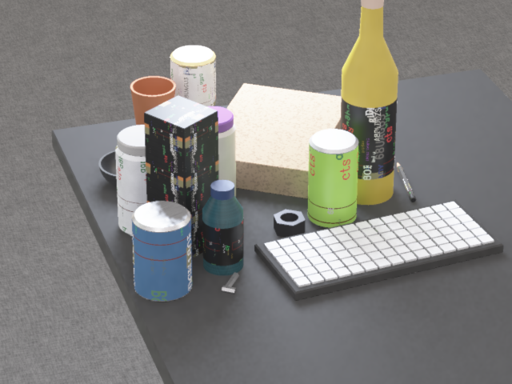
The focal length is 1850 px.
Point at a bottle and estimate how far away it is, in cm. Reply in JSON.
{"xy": [371, 106], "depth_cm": 247.3}
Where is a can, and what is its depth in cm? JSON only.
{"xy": [162, 251], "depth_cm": 229.3}
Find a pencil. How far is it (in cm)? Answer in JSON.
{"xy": [406, 183], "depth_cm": 258.5}
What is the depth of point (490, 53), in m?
4.803
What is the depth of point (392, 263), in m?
2.385
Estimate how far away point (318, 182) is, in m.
2.459
